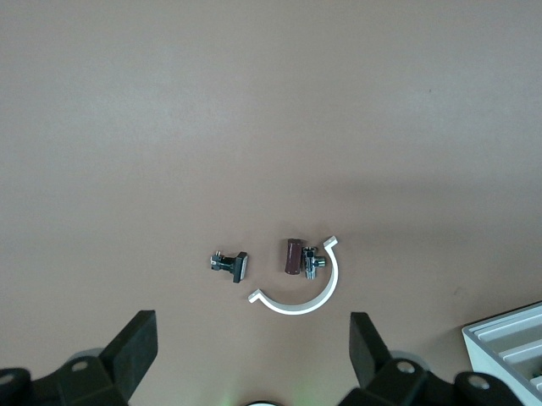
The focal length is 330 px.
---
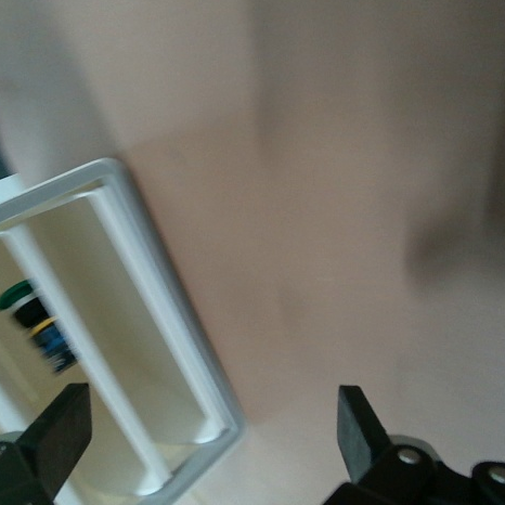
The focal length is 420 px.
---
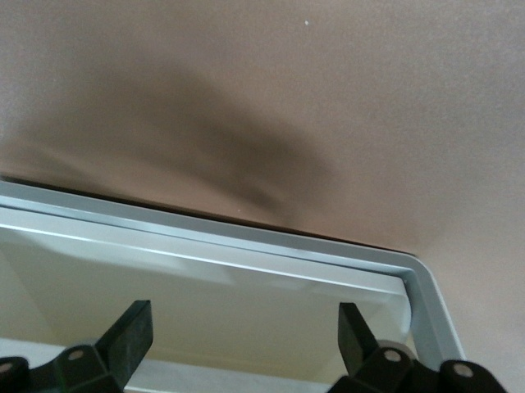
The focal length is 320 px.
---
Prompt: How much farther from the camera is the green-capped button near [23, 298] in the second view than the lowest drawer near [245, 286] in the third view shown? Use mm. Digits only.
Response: 139

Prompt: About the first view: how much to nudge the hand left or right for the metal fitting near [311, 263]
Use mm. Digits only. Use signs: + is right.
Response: 78

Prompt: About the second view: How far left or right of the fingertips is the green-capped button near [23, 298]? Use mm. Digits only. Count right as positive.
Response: -164

